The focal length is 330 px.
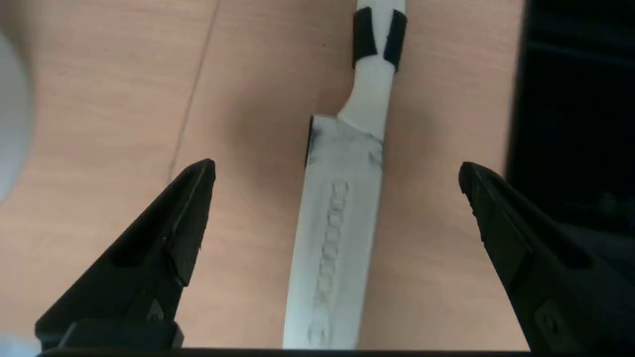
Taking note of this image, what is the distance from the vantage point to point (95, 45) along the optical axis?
213 mm

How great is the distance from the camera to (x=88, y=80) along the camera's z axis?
0.208 m

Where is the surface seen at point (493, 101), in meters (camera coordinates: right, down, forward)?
(0.116, -0.050, 0.211)

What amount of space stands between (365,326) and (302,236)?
6.4 cm

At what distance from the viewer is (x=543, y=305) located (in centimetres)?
8.1

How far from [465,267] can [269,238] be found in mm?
118

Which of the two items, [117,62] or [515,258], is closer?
[515,258]

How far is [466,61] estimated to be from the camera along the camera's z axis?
0.706ft

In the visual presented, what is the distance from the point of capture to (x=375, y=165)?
0.609 feet

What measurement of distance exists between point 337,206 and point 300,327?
0.068 metres

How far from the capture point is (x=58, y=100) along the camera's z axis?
20.6 cm

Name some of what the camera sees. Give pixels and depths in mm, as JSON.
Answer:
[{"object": "knife", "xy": [337, 228], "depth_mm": 181}]

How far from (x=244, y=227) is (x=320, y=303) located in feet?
0.204

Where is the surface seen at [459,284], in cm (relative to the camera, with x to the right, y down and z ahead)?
(8.5, 6.3, 19.1)

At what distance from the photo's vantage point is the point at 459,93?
21.1 cm

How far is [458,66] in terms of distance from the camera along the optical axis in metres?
0.215
